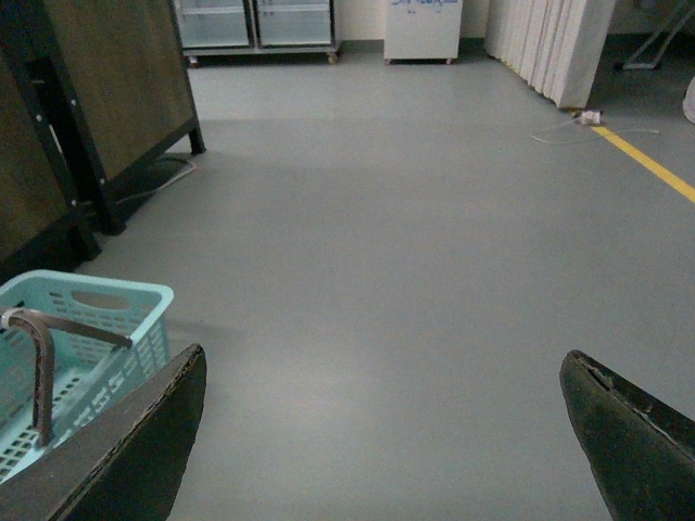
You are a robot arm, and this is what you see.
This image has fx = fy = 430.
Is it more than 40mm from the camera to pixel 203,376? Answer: yes
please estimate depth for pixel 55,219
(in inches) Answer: approx. 39.7in
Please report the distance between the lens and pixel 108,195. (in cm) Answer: approx. 116.8cm
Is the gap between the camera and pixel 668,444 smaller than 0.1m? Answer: yes
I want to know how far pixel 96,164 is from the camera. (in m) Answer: approx. 1.111m
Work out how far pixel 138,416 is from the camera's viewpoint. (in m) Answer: approx. 0.073m
